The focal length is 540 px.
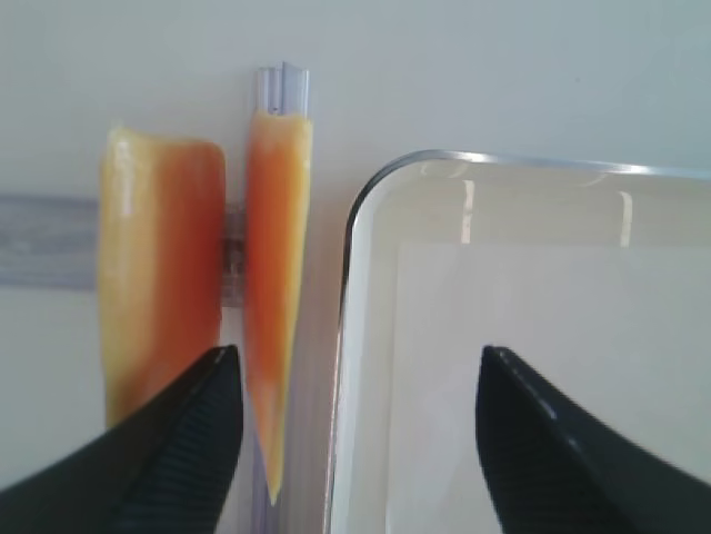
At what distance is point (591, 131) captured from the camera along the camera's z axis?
0.198 meters

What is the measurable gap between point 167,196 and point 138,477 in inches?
2.77

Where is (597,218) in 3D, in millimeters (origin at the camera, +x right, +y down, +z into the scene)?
(91, -9, 207)

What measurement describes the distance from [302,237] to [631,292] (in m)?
0.155

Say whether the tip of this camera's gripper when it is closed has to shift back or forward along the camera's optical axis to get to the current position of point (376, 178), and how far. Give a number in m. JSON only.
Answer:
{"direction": "forward", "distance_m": 0.079}

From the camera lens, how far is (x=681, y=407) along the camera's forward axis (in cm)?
22.4

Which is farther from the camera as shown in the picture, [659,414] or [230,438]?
[659,414]

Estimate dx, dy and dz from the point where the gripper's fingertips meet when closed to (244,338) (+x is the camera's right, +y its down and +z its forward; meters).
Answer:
(-0.041, 0.006, 0.071)

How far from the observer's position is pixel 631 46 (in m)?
0.192

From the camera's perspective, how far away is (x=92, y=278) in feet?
0.684

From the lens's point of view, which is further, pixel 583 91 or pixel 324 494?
pixel 324 494

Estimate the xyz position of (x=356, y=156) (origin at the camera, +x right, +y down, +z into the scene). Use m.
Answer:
(0.000, -0.032, 0.200)

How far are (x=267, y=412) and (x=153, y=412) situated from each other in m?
0.046

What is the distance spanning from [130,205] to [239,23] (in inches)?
4.10

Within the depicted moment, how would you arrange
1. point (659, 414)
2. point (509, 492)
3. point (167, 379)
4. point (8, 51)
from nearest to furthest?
point (509, 492)
point (167, 379)
point (8, 51)
point (659, 414)

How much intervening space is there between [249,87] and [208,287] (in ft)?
0.239

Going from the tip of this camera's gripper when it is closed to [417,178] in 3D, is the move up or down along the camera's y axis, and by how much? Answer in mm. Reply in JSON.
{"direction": "up", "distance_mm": 52}

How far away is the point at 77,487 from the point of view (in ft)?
0.221

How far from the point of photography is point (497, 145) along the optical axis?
199 mm

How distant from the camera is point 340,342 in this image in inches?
8.48

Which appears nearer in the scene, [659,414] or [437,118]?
[437,118]

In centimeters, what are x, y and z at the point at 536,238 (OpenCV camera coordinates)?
(6.8, -0.2, 20.8)

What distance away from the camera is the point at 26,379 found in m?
0.217

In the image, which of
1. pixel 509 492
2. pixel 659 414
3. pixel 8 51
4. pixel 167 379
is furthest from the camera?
pixel 659 414

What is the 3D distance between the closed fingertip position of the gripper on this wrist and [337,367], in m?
0.099

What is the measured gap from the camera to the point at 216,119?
0.195 metres

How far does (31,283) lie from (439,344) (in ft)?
0.520
